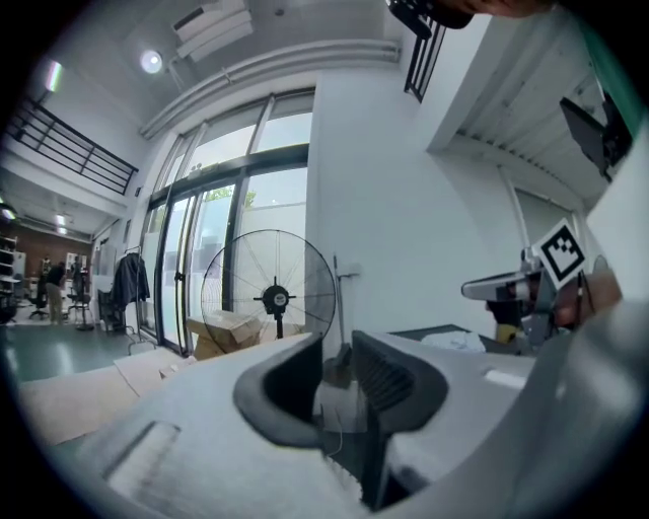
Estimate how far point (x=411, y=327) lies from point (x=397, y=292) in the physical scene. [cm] Roughly 29.8 centimetres
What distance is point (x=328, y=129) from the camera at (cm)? Roughly 131.2 centimetres
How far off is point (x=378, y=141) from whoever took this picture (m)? Roughly 1.235 metres
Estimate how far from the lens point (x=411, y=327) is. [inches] Roughly 39.4 inches
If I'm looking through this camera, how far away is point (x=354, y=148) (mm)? Roughly 1245 millimetres
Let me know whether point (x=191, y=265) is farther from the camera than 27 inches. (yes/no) Yes
